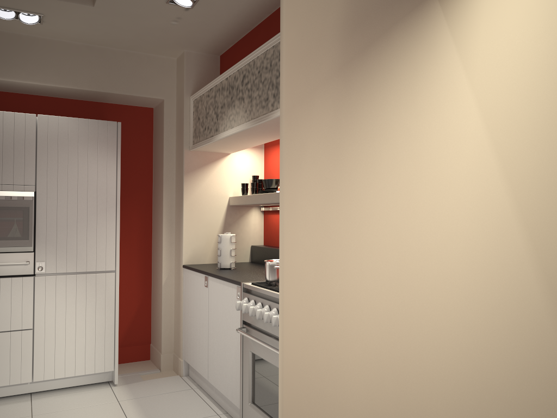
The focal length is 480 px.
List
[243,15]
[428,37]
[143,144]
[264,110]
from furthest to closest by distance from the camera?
[143,144]
[243,15]
[264,110]
[428,37]

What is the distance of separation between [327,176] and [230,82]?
3.50 meters

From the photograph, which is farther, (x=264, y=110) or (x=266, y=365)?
(x=264, y=110)

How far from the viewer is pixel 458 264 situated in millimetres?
207

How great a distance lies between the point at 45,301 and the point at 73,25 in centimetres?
225

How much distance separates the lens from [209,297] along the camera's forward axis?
3.81 m

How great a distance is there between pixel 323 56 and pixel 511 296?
7.3 inches

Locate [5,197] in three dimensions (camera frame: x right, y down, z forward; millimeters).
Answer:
(-2131, -69, 3762)

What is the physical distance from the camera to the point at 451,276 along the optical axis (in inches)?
8.3

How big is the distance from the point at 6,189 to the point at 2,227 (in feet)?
0.98

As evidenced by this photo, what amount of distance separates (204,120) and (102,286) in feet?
5.43

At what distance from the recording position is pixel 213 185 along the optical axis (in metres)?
4.60

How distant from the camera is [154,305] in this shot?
4.89 m

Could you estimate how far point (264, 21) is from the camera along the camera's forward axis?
3.79 m

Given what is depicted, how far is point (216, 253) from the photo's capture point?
181 inches

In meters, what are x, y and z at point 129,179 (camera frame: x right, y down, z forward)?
(-1.52, -0.27, 4.91)

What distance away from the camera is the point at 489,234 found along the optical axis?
0.19 metres

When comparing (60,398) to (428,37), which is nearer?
(428,37)

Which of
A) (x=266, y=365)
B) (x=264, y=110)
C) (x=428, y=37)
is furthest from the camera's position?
(x=264, y=110)

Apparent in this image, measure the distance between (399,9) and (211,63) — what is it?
4599 millimetres

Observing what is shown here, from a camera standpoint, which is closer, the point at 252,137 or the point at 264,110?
the point at 264,110

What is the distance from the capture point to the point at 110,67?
4432mm

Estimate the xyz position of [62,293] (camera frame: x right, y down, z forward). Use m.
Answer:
(-1.76, 0.71, 3.93)
